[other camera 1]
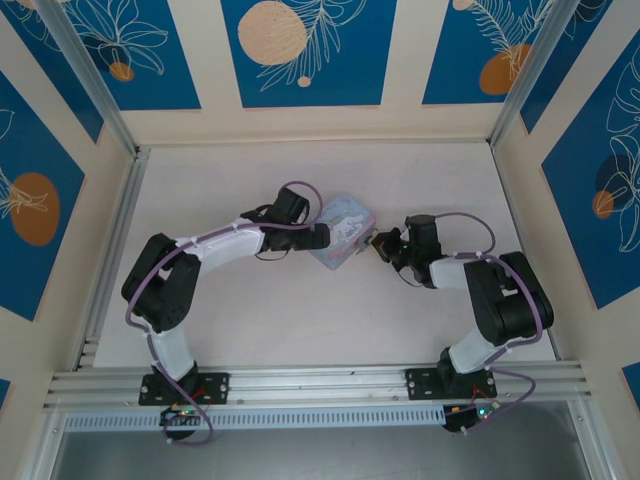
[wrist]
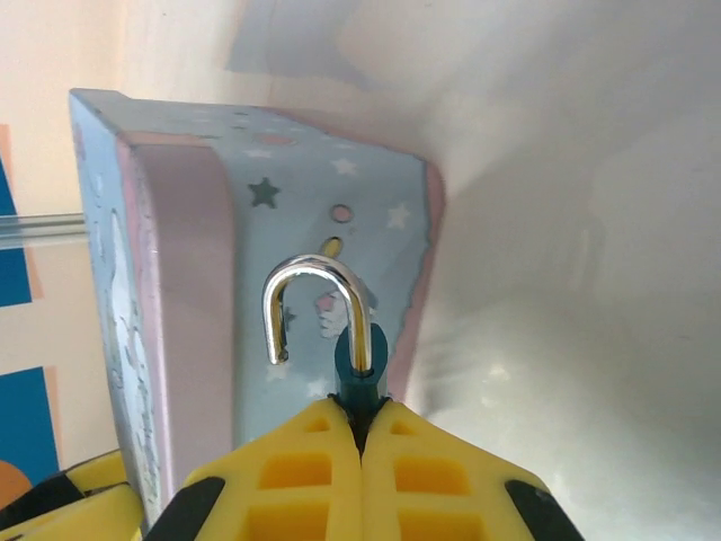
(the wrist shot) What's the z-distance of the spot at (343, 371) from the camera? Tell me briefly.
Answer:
The range from the camera to the spot at (343, 371) is 8.8 cm.
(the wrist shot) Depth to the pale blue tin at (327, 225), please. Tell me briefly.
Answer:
The distance from the camera to the pale blue tin at (327, 225) is 10.1 cm.
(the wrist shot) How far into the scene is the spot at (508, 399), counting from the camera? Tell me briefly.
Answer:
The z-distance from the camera to the spot at (508, 399) is 11.1 cm.
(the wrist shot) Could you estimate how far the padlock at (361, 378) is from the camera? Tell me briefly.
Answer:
Relative to the camera, the padlock at (361, 378) sits at a depth of 8.7 cm.
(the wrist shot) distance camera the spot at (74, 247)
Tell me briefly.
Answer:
Measured from the camera, the spot at (74, 247) is 78.2 cm away.
